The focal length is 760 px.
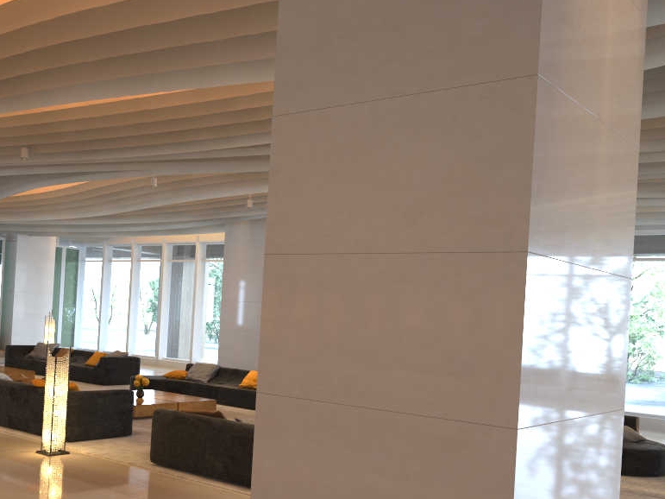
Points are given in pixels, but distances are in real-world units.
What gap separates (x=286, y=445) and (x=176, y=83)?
4322 millimetres

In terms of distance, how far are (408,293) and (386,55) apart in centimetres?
97

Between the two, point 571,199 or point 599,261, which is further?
point 599,261

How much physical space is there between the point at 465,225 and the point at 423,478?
3.18 ft

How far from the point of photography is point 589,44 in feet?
10.5

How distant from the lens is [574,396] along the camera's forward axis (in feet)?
10.2

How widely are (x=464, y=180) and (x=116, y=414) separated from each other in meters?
7.24

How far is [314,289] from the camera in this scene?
3.27 metres

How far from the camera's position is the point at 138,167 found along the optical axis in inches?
418

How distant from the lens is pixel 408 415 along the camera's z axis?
293cm

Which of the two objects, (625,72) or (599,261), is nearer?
(599,261)

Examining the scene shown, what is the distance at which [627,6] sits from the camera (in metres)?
3.58

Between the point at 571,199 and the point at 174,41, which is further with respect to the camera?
the point at 174,41

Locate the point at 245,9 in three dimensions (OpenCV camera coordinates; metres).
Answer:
(-0.65, -1.77, 5.85)

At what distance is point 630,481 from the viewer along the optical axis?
829 centimetres

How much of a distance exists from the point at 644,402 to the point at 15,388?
414 inches

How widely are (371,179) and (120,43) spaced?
404 cm

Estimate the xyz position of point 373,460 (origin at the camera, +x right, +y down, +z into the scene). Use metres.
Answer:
(0.16, 0.84, 3.00)

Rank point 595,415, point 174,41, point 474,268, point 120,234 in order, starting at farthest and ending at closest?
point 120,234, point 174,41, point 595,415, point 474,268

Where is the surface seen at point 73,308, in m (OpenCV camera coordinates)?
(-8.09, 1.84, 23.68)

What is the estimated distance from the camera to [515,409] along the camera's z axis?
267cm

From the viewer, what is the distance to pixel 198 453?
7176 mm

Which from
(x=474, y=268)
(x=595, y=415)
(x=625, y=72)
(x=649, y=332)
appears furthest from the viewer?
(x=649, y=332)
